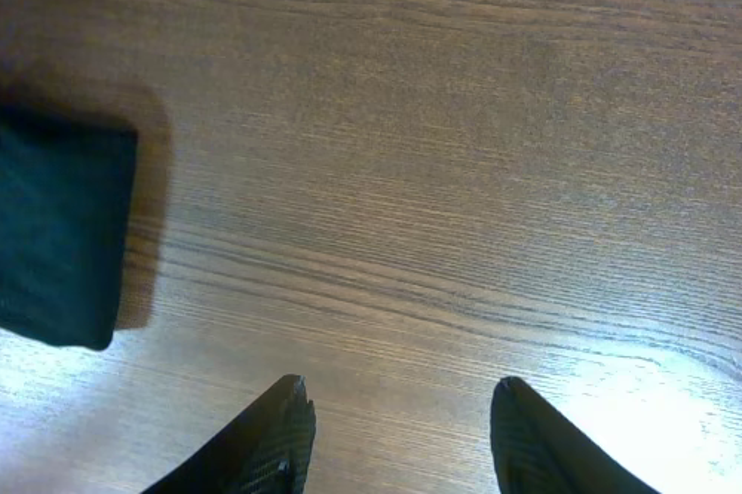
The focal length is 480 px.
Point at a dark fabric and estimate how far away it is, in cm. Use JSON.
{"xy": [28, 169], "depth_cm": 28.9}
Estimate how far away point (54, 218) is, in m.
0.289
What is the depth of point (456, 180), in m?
0.271
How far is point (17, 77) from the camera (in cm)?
29.9
